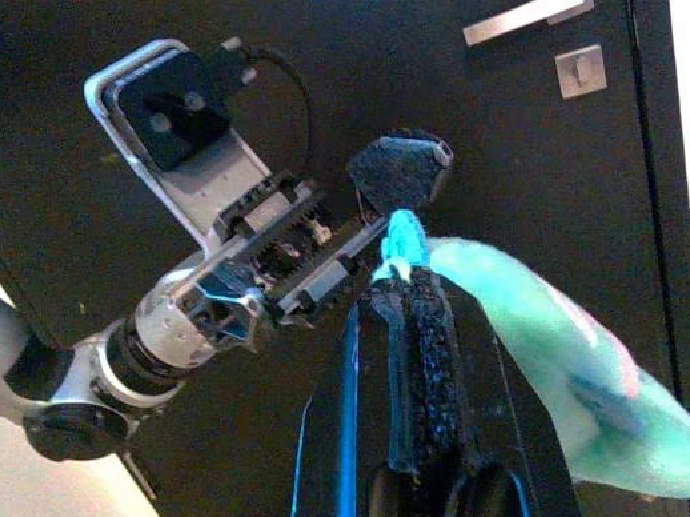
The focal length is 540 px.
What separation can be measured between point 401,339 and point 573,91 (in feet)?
1.90

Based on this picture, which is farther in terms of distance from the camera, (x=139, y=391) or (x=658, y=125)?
(x=658, y=125)

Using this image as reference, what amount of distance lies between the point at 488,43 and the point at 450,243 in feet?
1.71

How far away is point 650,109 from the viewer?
57.0 centimetres

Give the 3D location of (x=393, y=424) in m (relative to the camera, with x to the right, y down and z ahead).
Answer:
(0.006, 0.021, 0.070)

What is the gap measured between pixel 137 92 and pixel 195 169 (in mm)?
37

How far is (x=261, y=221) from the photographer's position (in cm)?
22.2

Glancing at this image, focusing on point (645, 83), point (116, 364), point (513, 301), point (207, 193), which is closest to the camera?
point (513, 301)

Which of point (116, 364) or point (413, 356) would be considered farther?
point (116, 364)

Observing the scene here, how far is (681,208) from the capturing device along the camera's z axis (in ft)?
2.02

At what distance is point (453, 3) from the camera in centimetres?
55.7

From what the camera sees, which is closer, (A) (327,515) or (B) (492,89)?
(A) (327,515)

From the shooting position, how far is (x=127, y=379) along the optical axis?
31.6cm

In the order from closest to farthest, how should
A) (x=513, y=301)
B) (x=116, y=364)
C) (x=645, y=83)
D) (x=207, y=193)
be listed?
(x=513, y=301), (x=207, y=193), (x=116, y=364), (x=645, y=83)

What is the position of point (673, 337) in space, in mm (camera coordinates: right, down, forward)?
(426, 103, 697)

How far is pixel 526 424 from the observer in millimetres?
73

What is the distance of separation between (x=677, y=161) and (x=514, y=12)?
24.9cm

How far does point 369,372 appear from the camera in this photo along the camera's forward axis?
0.250ft

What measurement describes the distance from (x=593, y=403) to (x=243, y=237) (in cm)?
14.9

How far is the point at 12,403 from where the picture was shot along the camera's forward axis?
31.7 centimetres

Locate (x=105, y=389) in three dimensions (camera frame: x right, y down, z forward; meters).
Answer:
(-0.139, 0.076, 0.321)

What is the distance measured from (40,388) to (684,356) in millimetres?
731

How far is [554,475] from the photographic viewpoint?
0.226ft
